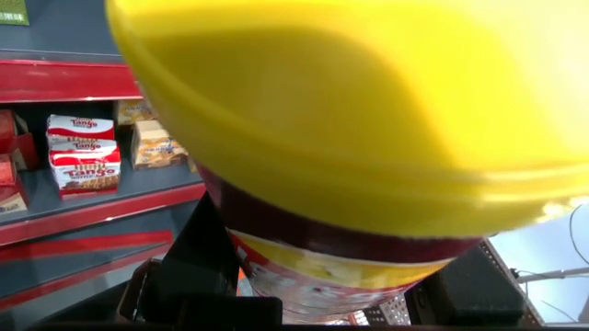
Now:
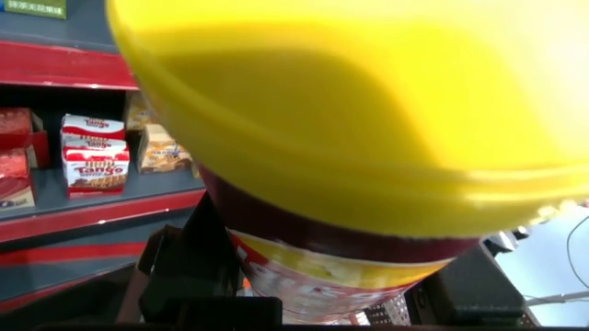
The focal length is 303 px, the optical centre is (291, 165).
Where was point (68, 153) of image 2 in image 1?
[55, 157]
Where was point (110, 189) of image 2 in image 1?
[104, 189]
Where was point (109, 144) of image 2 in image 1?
[98, 146]
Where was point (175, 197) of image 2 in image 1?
[172, 192]
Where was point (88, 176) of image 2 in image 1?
[80, 179]
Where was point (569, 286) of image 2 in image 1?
[569, 262]
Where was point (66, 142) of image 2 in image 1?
[53, 144]
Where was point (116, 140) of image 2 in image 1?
[105, 140]
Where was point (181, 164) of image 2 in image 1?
[177, 158]
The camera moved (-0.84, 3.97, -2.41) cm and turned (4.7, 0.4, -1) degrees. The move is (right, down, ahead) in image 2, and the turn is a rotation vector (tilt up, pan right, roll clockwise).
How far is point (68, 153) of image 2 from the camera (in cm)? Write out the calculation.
Match in image 1: (55, 157)
Lens distortion: small
Without the rotation = (55, 157) rotated by (-4.7, -0.4, 1) degrees = (51, 178)
Disparity in y = 178 - 153 = 25 px
Pixels from centre = 178 - 165 = 13 px
Depth = (focal length × move down - pixels from centre × move ahead) / disparity = (303 × 3.97 - 13 × (-2.41)) / 25 = (1202.91 - (-31.33)) / 25 = 1234.24 / 25 = 49.4 cm
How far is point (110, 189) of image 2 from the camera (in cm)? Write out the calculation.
Match in image 1: (104, 189)
Lens distortion: small
Without the rotation = (104, 189) rotated by (-4.7, -0.4, 1) degrees = (99, 211)
Disparity in y = 211 - 189 = 22 px
Pixels from centre = 211 - 165 = 46 px
Depth = (focal length × move down - pixels from centre × move ahead) / disparity = (303 × 3.97 - 46 × (-2.41)) / 22 = (1202.91 - (-110.86)) / 22 = 1313.77 / 22 = 59.7 cm
